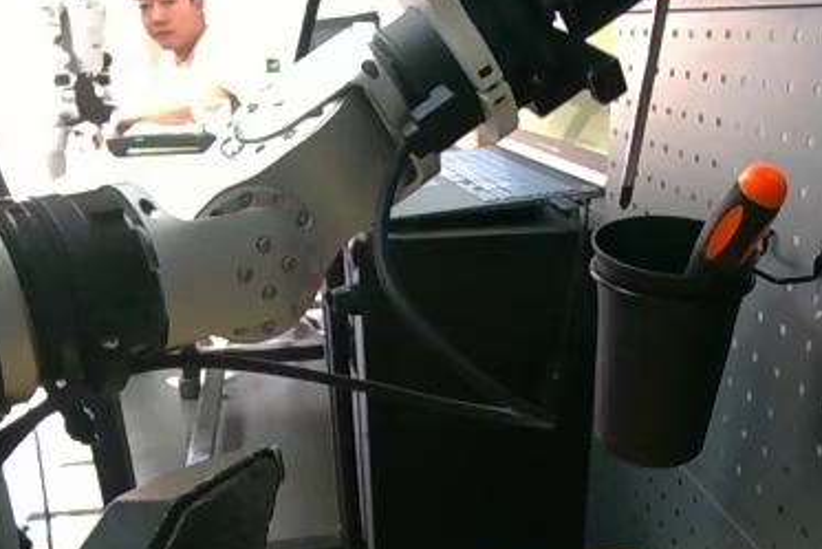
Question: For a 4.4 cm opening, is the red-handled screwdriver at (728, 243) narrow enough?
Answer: yep

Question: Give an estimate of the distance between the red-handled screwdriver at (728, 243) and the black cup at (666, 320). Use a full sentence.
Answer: The estimated distance from the black cup at (666, 320) to the red-handled screwdriver at (728, 243) is 4.7 cm.

